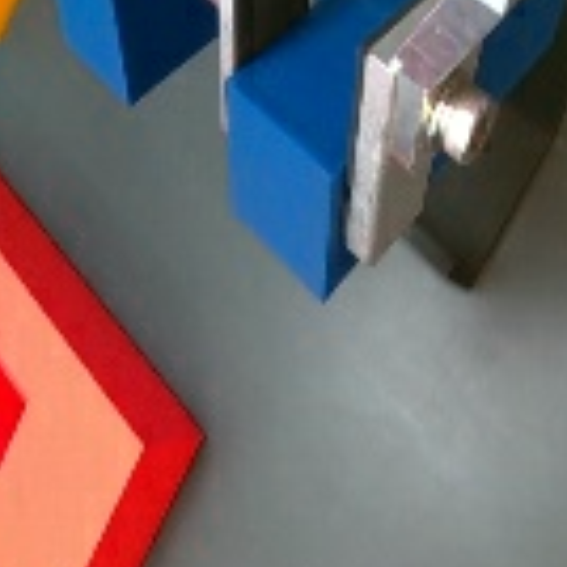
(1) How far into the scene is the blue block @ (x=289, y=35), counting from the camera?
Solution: 0.155 metres
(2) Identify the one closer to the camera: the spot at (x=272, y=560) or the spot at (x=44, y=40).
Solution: the spot at (x=272, y=560)
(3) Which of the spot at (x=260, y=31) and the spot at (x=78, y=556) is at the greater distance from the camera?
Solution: the spot at (x=78, y=556)
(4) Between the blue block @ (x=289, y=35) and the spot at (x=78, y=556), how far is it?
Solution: 0.219 metres
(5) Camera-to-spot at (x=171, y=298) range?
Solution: 0.348 metres
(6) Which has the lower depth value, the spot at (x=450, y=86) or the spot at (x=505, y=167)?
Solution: the spot at (x=450, y=86)
